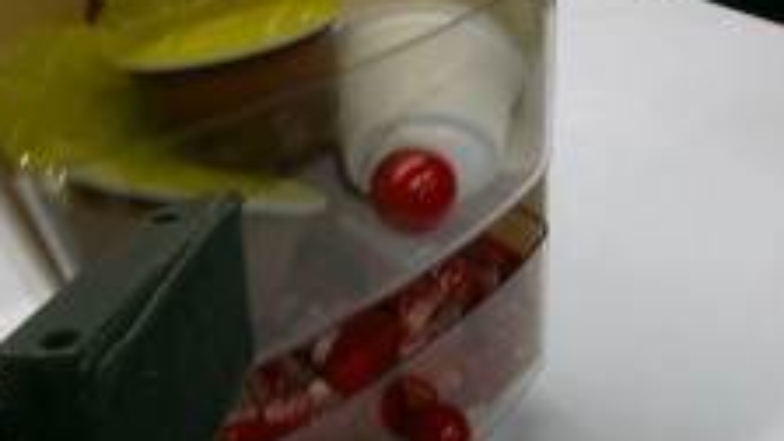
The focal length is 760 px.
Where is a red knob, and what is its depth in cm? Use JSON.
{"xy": [414, 187], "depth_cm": 14.4}
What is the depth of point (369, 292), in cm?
16.6
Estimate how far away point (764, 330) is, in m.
0.295
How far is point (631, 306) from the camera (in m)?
0.309
